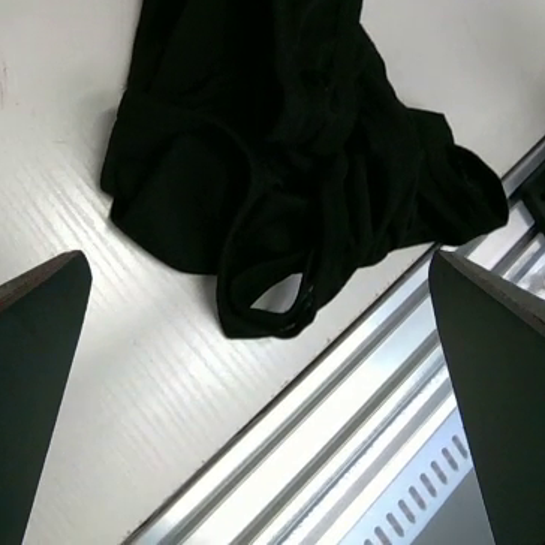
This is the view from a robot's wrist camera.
> find the forward offset of the cloth at (268, 159) from the fingertips along the gripper's pointing direction
(in cm)
12.8
> In the left-right direction, how far is the cloth at (268, 159) from the fingers, in cm? Use signs: + is right.
0.4
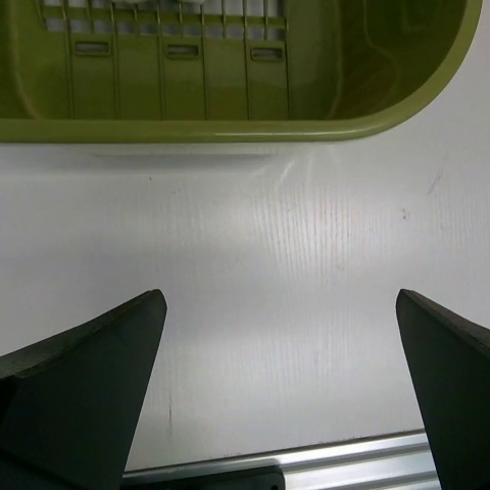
> find the forward offset of the olive laundry basket at (51, 70) from the fingertips along the gripper's pointing direction
(in cm)
19.8
> In the left-right direction, how far is the olive laundry basket at (51, 70) from the fingers, in cm? Positive means right.
-16.5
